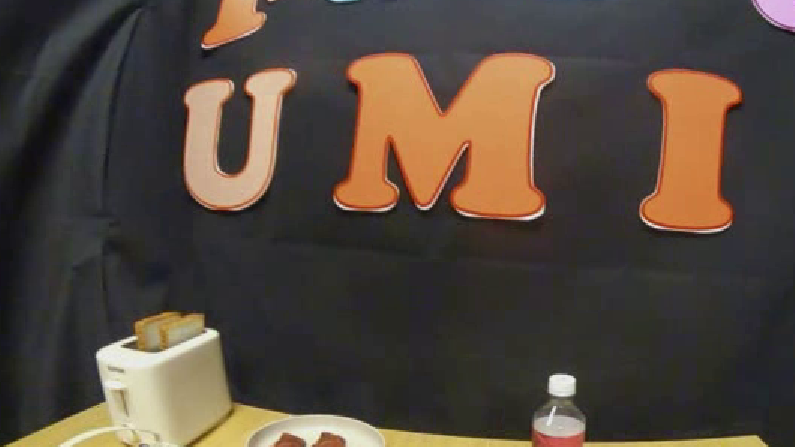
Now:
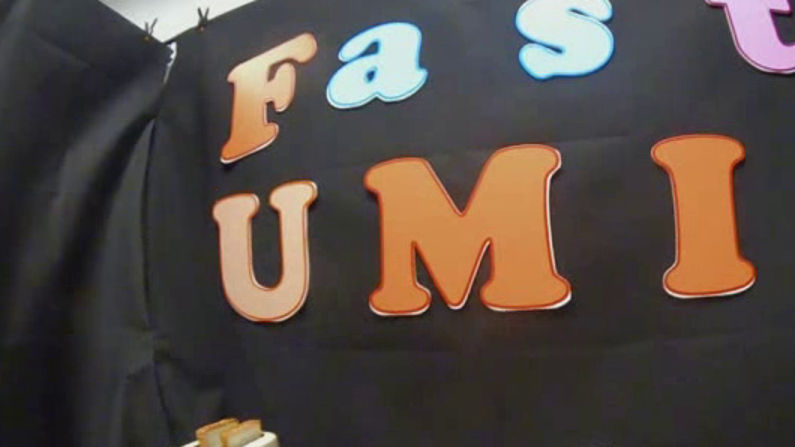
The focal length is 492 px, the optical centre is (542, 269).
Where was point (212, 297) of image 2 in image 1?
[170, 183]
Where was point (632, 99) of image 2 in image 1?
[637, 27]
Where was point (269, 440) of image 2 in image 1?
[210, 337]
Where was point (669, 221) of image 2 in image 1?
[656, 150]
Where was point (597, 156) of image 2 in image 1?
[593, 75]
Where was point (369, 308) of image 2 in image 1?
[333, 201]
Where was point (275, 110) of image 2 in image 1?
[266, 0]
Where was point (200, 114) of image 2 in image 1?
[188, 3]
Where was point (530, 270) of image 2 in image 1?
[506, 178]
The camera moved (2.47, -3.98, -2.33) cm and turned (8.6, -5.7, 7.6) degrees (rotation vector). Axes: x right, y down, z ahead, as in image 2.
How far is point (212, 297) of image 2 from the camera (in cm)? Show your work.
In image 1: (170, 183)
Lens distortion: too large to triangulate
Depth by eye ~ 87.0 cm
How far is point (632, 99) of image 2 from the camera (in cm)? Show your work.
In image 1: (637, 27)
Lens distortion: too large to triangulate
Depth by eye ~ 78.3 cm
